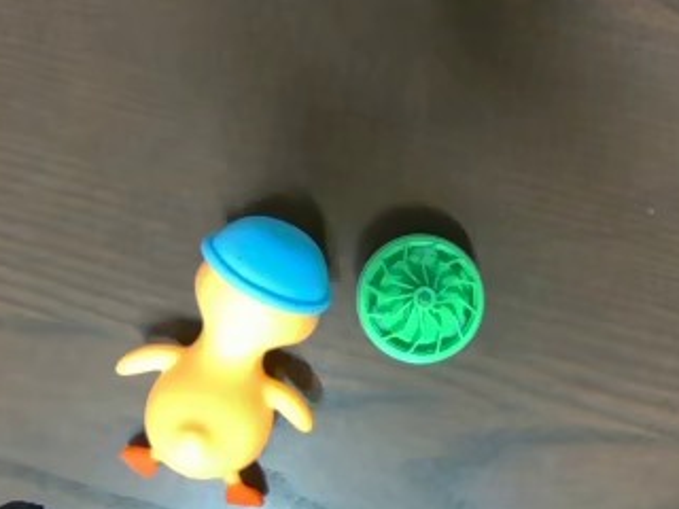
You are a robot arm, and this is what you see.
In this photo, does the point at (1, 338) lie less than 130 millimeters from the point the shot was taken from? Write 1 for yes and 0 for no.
0
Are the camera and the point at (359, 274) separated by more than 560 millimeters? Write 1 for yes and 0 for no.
0
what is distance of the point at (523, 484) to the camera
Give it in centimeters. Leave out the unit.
29.4
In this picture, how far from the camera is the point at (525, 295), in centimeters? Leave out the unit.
30.0
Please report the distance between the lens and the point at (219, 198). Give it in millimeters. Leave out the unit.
303
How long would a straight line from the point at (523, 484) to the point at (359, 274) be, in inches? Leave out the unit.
4.6
